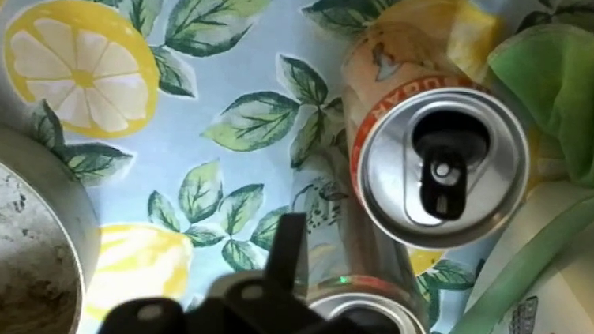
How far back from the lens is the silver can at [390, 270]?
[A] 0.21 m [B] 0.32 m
[A] 0.21 m
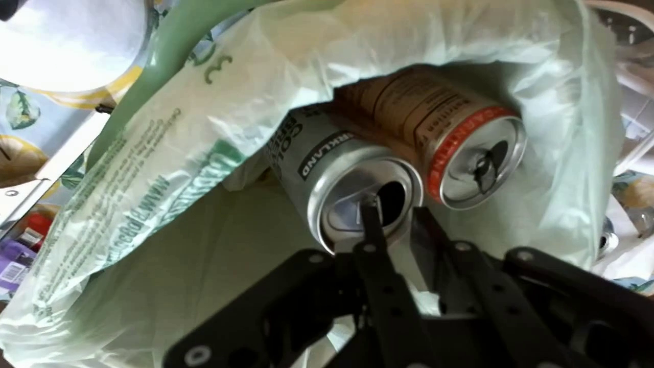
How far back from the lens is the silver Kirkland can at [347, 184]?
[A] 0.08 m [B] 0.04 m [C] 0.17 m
[C] 0.17 m
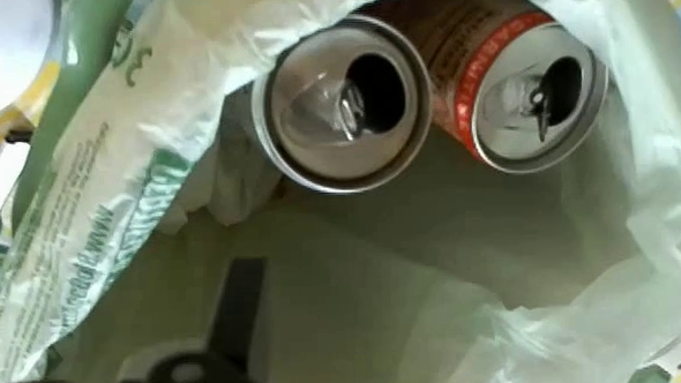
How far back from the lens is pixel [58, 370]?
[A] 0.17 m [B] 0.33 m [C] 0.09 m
[B] 0.33 m
